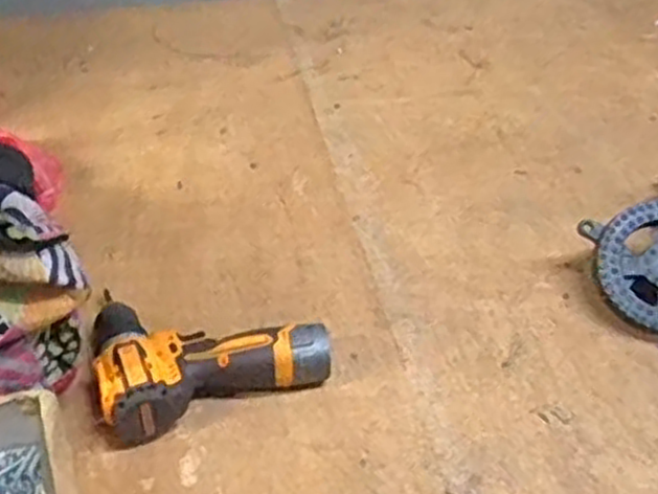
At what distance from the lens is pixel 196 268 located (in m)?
0.849

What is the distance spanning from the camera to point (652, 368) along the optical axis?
77.6cm

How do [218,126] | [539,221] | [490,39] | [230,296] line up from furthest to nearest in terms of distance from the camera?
[490,39] > [218,126] > [539,221] > [230,296]

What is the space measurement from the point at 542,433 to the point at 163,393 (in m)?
0.339

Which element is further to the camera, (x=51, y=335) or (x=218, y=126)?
(x=218, y=126)

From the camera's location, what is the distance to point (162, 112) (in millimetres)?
1040

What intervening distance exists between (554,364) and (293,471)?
0.910 ft

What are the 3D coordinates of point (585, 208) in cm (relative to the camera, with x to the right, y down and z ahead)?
(29.8, -4.4, 93.2)

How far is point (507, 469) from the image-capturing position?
69.8 cm

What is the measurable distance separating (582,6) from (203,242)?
0.745 meters

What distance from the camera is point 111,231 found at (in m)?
0.882

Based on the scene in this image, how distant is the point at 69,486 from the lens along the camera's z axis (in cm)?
66.1

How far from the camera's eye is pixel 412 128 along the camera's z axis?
3.378ft

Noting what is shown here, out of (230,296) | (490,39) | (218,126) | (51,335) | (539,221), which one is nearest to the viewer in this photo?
(51,335)

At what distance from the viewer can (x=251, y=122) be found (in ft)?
3.327

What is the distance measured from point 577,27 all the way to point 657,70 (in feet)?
0.458

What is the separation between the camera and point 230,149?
3.216 feet

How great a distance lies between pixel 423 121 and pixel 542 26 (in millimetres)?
316

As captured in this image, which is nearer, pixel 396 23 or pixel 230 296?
pixel 230 296

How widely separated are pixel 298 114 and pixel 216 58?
6.90 inches

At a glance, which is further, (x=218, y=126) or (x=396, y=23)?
(x=396, y=23)

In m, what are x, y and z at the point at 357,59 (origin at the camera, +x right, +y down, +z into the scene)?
(0.040, -0.266, 1.130)

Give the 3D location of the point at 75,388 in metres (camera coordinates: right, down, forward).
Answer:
(-0.237, 0.132, 0.739)
